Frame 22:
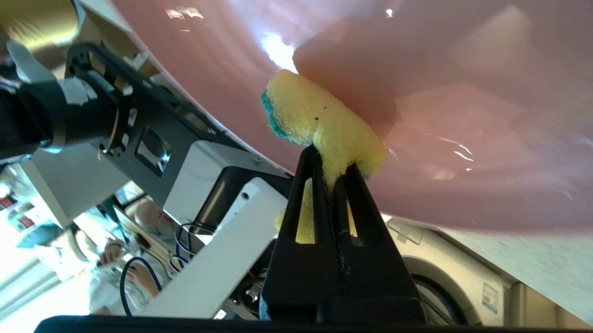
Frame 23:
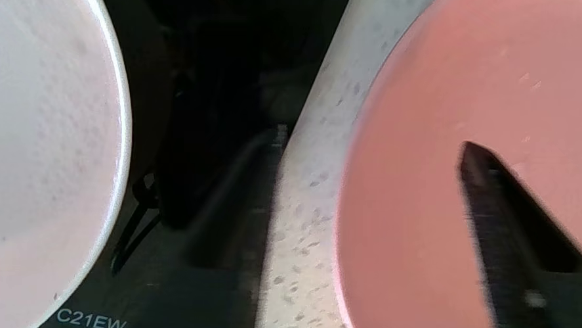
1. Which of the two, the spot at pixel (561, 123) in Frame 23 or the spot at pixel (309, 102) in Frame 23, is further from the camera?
spot at pixel (561, 123) in Frame 23
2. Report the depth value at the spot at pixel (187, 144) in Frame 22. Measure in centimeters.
37.7
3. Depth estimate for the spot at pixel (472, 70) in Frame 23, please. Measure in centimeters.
15.9
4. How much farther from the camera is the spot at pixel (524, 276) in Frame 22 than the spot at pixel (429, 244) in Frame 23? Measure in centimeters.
4.8
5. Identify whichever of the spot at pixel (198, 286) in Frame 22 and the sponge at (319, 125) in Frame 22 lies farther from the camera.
spot at pixel (198, 286) in Frame 22
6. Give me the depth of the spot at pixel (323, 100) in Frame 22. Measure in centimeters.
12.6
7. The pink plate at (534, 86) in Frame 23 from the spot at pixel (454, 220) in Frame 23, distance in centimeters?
6.6
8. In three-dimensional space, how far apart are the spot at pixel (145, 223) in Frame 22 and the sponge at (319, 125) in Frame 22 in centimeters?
155.4
